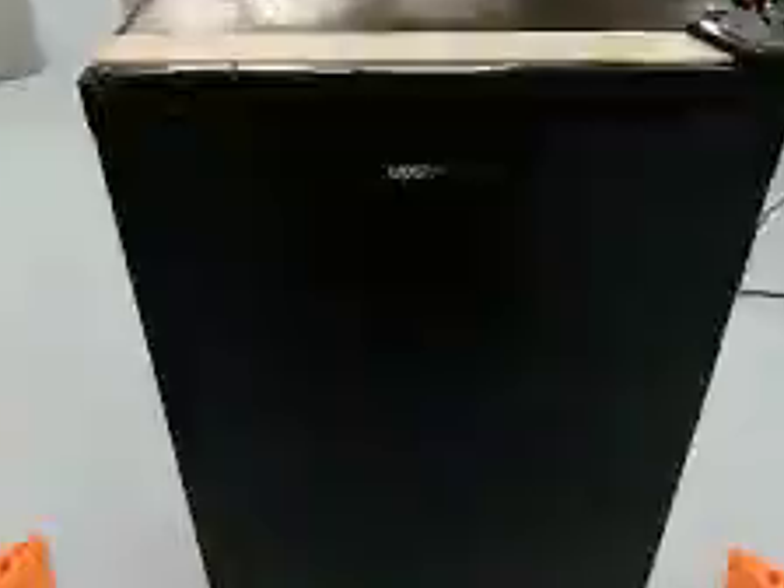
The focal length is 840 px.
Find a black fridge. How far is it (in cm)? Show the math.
Pixel: (435, 351)
Opposite edges: (140, 320), (728, 315)
Size in pixels = √((728 - 140)² + (320 - 315)²) = 588 px
True size ≈ 45.7 cm
Depth = focal length × true size / size in pixels = 840 × 45.7 / 588 = 65.3 cm
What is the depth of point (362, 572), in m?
0.855
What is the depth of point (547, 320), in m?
0.648
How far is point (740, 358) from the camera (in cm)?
156.6
